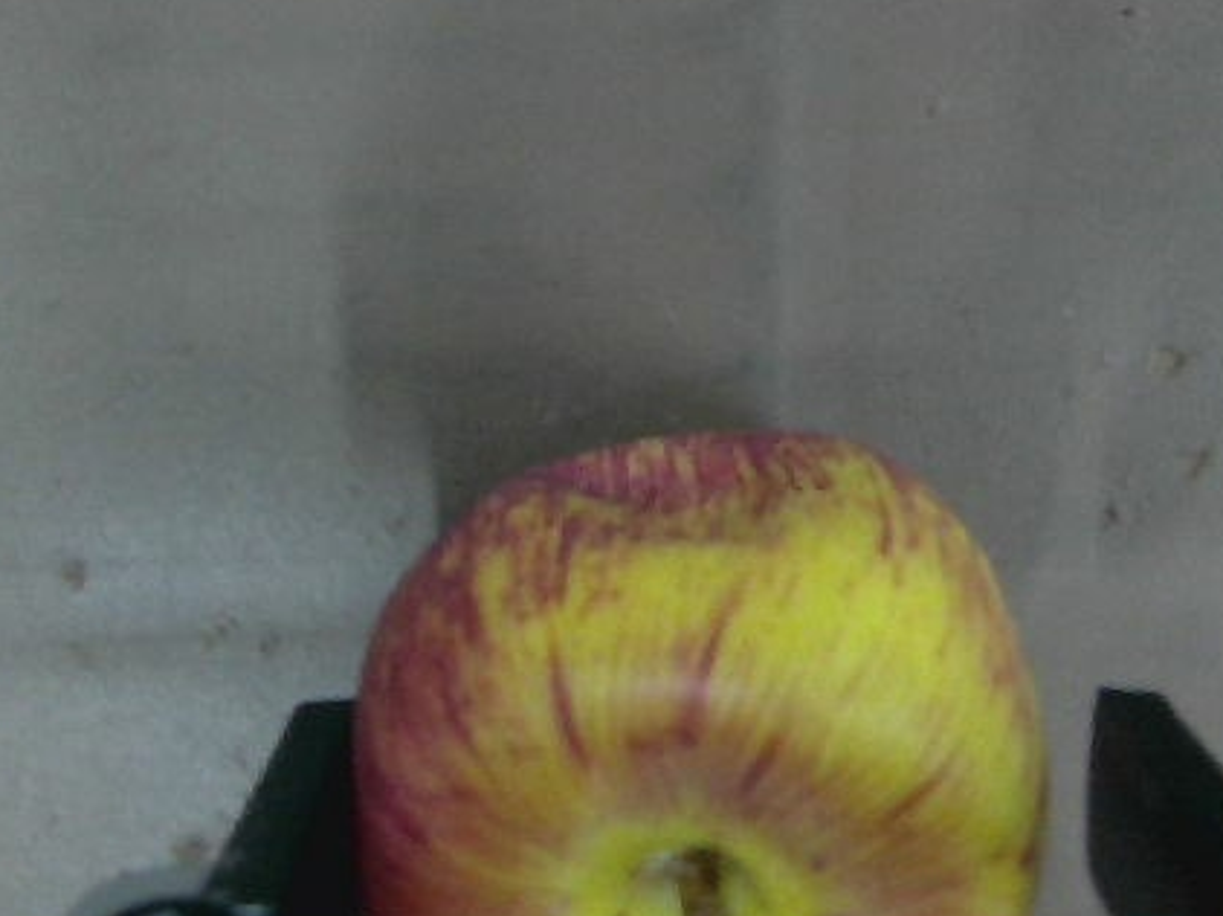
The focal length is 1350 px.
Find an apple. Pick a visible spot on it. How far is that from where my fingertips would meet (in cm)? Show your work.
Where the fingertips would meet: pixel (722, 743), depth ≈ 16.0 cm
Apple: pixel (696, 700), depth ≈ 10.6 cm
Forward = object depth - fingertip depth = 10.6 - 16.0 = -5.4 cm
Right of the fingertips ≈ -0.6 cm
Down from the fingertips ≈ -2.3 cm
Total distance = √(forward² + right² + down²) = √((-5.4)² + (-0.6)² + (-2.3)²) = 5.9 cm
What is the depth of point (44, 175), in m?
0.160
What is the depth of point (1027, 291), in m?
0.166
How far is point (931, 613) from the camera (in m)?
0.113
